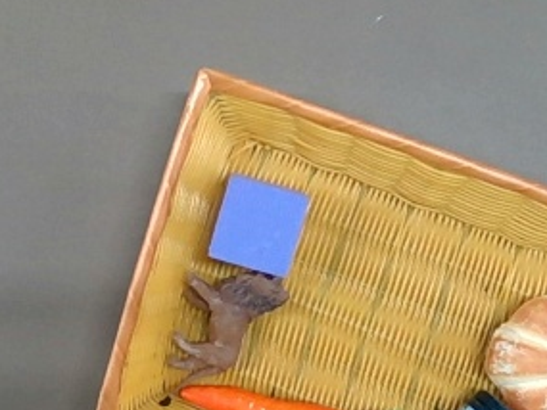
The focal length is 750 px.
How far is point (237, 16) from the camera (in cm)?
57.9
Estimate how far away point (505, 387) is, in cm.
55.8
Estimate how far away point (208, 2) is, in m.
0.579
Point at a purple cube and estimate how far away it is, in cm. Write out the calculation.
Location: (261, 217)
Endpoints: (247, 266), (271, 185)
Span in the image = sqrt((271 - 247)^2 + (266 - 185)^2) = 84 px
Real span ≈ 5.9 cm
Depth = focal length * real span / span in the image = 750 * 5.9 / 84 = 52.7 cm
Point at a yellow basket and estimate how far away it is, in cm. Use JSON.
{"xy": [427, 244], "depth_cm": 58.2}
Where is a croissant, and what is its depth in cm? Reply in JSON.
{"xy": [534, 341], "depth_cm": 54.6}
